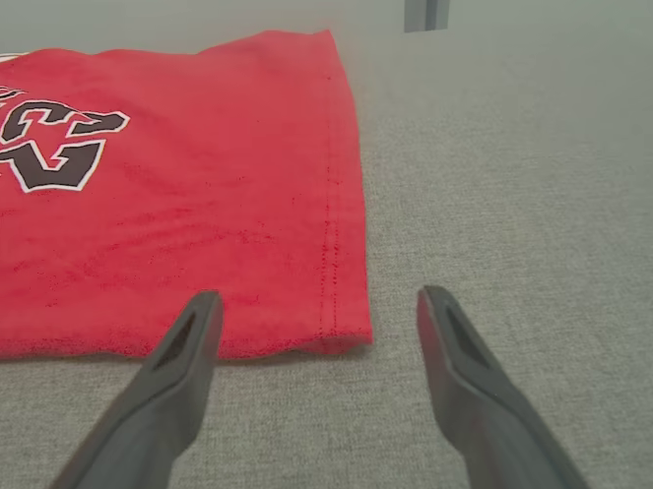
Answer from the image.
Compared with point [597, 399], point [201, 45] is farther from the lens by 0.556 m.
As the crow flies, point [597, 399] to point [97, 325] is 0.174 m.
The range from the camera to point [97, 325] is 0.176 m.
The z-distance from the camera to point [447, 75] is 0.339 m.
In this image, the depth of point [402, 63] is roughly 0.361 m.
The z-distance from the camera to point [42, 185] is 0.245 m.
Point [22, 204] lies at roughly 0.236 m from the camera.
